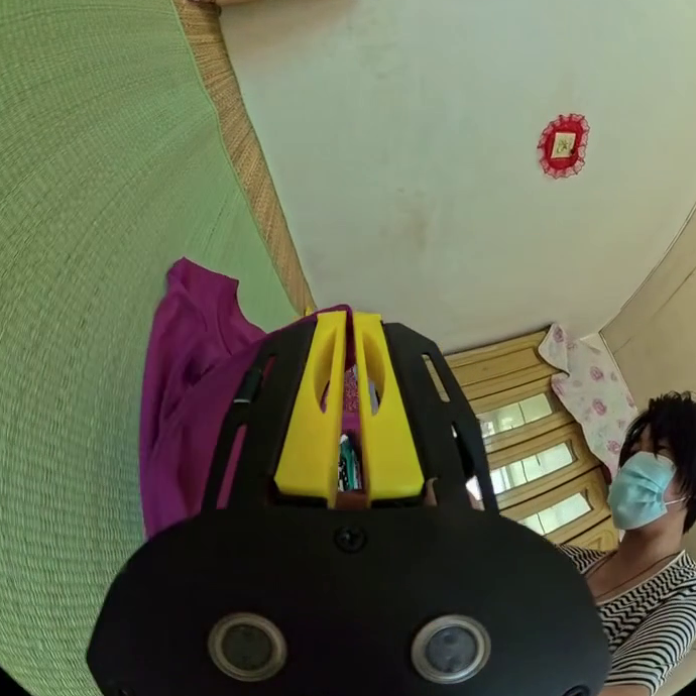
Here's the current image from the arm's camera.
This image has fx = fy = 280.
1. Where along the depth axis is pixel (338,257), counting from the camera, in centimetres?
119.3 cm
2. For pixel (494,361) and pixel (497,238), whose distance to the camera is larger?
Pixel (494,361)
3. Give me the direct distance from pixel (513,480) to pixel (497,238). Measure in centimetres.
154.5 cm
